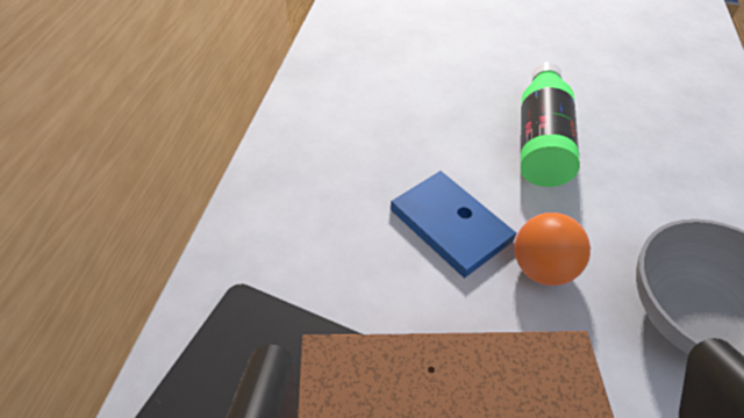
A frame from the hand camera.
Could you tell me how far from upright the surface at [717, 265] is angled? 42°
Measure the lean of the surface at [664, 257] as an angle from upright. 38°
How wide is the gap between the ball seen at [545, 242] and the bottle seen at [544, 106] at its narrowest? 0.07 m
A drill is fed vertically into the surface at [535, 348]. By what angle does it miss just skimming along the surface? 90°
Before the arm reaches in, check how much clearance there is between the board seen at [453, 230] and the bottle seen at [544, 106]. 0.05 m
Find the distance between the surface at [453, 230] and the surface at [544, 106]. 0.15 m
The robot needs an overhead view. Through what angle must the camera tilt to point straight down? 40°
